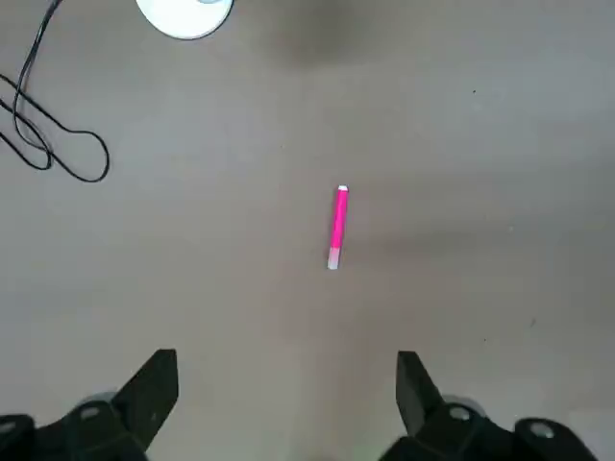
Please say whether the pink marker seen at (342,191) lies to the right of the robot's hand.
Yes

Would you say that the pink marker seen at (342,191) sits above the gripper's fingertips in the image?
Yes

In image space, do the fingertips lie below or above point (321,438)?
Above

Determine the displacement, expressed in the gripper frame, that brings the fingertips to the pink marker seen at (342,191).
5.1 cm to the right, 6.5 cm up, 42.2 cm forward

